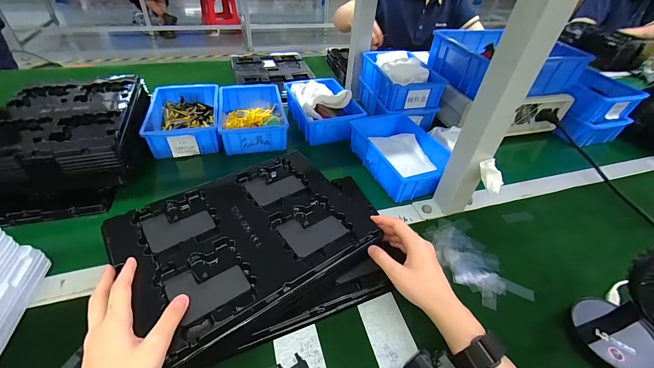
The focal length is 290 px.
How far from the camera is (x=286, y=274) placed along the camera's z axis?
34.0 centimetres

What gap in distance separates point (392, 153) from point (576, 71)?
46.3 centimetres

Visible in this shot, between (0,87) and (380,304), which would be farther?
(0,87)

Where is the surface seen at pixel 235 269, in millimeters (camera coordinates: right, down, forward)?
(-107, 100, 344)

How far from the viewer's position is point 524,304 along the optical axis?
0.403 m

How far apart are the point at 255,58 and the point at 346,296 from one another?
888 mm

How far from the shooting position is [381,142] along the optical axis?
638mm

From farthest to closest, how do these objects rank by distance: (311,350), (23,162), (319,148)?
(319,148)
(23,162)
(311,350)

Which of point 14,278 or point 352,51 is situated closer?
point 14,278

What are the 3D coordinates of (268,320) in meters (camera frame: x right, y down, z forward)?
(-0.068, 0.158, 0.339)

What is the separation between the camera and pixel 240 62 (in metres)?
0.965

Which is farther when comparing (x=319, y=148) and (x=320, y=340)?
(x=319, y=148)

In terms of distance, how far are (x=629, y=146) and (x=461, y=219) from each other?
70.4 cm

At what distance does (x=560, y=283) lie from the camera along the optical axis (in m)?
0.443

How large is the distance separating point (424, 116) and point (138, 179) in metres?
0.619

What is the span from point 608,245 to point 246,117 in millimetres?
734

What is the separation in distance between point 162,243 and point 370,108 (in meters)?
0.579

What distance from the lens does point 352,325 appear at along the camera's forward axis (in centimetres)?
36.3

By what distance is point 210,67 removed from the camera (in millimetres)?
958

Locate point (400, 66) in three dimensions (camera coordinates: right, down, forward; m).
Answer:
(0.175, -0.279, 0.697)

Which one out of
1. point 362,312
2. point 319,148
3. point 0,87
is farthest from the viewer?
point 0,87

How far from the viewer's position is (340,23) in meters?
1.077

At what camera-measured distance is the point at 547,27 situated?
12.05 inches
